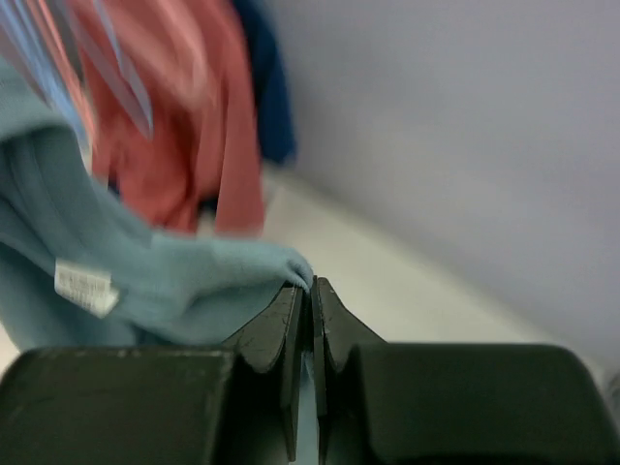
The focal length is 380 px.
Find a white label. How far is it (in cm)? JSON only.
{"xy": [84, 286], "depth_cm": 18.5}
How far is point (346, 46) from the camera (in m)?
0.531
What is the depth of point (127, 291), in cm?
18.5
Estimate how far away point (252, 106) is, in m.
0.433
